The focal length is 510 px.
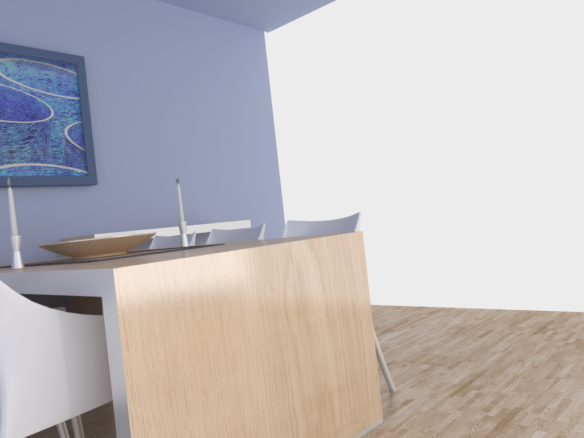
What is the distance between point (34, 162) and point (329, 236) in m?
2.36

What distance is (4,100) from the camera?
314 centimetres

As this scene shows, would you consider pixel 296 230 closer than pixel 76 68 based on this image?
Yes

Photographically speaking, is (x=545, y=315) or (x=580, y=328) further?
(x=545, y=315)

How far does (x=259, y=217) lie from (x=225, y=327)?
3.38 metres

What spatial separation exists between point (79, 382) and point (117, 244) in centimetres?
94

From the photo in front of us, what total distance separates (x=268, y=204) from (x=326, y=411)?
3.30 meters

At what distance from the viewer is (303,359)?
1599 mm

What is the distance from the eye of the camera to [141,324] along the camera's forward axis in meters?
1.20

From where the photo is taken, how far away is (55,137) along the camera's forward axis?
3349 mm

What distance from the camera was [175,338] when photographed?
1.26 m

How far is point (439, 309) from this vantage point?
3.86 meters

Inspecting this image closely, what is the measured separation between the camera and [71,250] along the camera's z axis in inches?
81.4

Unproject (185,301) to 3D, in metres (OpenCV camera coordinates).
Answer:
(-0.27, 0.21, 1.29)

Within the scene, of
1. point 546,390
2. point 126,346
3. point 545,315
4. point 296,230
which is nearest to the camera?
point 126,346

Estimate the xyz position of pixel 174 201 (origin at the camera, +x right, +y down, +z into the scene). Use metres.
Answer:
(-0.94, -0.14, 4.07)

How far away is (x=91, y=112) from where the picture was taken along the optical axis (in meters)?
3.62

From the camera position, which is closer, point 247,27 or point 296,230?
point 296,230

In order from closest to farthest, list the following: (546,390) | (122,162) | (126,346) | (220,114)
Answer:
1. (126,346)
2. (546,390)
3. (122,162)
4. (220,114)

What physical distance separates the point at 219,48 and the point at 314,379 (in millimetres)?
3659

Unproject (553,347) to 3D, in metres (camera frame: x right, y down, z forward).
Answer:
(1.33, 0.66, 2.58)

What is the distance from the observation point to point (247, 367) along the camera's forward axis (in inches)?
56.2

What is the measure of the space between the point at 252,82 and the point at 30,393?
13.3ft
